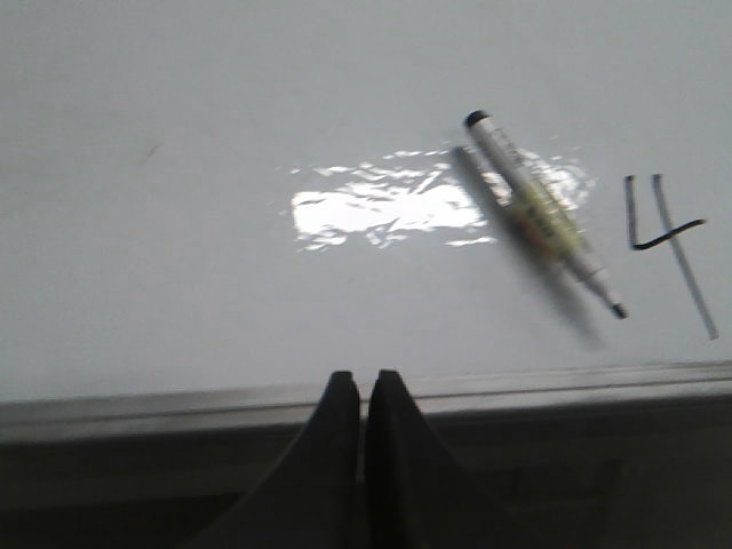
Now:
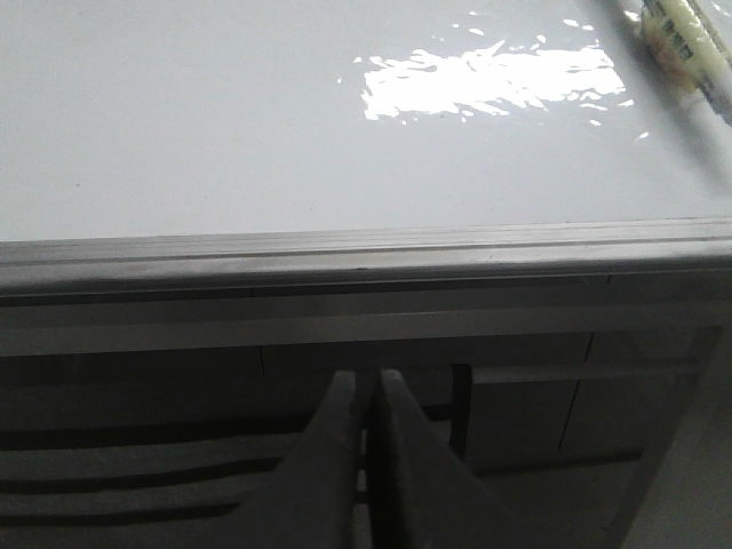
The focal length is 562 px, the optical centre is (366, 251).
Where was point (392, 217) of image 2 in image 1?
[309, 373]
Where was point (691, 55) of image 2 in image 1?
[550, 235]
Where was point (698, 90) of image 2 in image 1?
[561, 262]
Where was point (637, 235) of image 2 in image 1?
[524, 384]
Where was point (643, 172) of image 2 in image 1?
[525, 328]
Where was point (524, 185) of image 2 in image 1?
[426, 341]
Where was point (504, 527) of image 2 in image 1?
on the gripper
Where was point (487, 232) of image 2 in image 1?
hidden
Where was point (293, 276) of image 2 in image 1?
[212, 434]
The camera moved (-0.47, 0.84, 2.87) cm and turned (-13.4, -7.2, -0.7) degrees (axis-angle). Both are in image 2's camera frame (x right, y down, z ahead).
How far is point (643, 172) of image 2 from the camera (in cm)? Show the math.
Same point in image 1: (525, 328)
Lens distortion: small
Corrected for the turn = (525, 328) rotated by (13.4, 7.2, 0.7) degrees = (604, 199)
Parallax in x = 604 − 643 = -39 px
Pixels from centre = 604 − 366 = 238 px
Depth = (focal length × move right − pixels from centre × move ahead) / parallax = (562 × (-0.47) − 238 × 2.87) / (-39) = (-264.14 − 683.06) / (-39) = -947.2 / (-39) = 24.3 cm
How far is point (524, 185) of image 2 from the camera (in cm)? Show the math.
Same point in image 1: (426, 341)
Lens distortion: small
Corrected for the turn = (426, 341) rotated by (13.4, 7.2, 0.7) degrees = (498, 210)
Parallax in x = 498 − 524 = -26 px
Pixels from centre = 498 − 366 = 132 px
Depth = (focal length × move right − pixels from centre × move ahead) / parallax = (562 × (-0.47) − 132 × 2.87) / (-26) = (-264.14 − 378.84) / (-26) = -642.98 / (-26) = 24.7 cm
